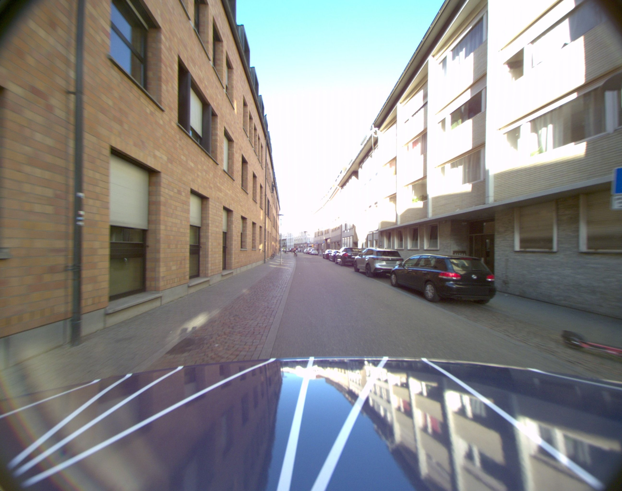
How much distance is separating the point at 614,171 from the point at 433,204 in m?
6.25

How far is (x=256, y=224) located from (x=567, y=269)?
16503mm

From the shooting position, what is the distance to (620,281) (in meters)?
4.99

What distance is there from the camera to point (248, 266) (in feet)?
49.0

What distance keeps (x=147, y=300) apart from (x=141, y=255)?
1.16 meters

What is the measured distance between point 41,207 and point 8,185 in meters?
0.41

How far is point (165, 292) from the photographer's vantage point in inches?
238

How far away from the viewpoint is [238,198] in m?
12.6

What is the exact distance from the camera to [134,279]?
5.61 m

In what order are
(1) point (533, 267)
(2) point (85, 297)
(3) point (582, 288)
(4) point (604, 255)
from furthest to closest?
(1) point (533, 267)
(3) point (582, 288)
(4) point (604, 255)
(2) point (85, 297)

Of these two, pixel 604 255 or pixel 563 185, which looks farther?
pixel 563 185

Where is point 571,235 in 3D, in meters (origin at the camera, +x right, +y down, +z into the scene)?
(7.06, -0.34, 5.95)

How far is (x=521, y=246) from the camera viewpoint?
7.47 m

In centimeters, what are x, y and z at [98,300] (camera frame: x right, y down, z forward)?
(-396, 97, 406)

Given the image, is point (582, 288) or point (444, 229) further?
point (444, 229)

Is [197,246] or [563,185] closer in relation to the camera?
[563,185]

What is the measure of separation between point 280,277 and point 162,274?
710cm

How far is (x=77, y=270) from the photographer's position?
359 centimetres

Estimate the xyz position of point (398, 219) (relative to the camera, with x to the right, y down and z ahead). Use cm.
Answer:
(588, -190, 1486)

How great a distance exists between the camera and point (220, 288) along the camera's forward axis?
29.9 ft

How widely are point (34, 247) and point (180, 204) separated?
3.76m

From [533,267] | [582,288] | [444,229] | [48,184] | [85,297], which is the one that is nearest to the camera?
[48,184]

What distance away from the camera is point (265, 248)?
21.2m
